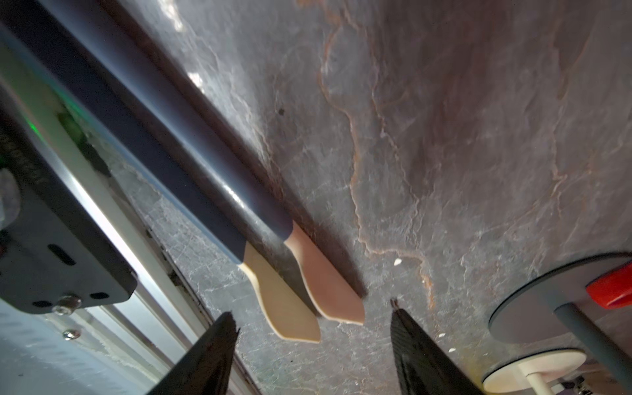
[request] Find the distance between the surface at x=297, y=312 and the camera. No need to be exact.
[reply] ~16 centimeters
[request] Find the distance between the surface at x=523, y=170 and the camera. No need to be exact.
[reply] ~13 centimeters
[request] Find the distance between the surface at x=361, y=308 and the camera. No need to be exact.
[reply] ~17 centimeters
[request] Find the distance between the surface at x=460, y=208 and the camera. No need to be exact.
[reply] ~14 centimeters
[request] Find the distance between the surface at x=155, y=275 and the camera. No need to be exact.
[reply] ~15 centimeters
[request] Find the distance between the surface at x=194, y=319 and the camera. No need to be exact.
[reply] ~19 centimeters
